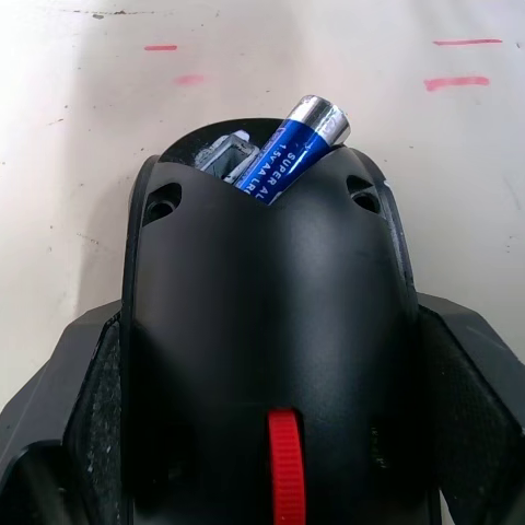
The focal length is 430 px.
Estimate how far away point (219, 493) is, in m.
0.071
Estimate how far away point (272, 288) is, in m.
0.083
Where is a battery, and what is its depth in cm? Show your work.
Pixel: (316, 125)
Edge pixels: (274, 135), (309, 166)
Size in pixels = √((309 − 274)² + (166 − 135)²) = 47 px
Actual size ≈ 1.0 cm
Distance = focal length × actual size / size in pixels = 430 × 1.0 / 47 = 9.1 cm
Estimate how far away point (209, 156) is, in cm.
9.9
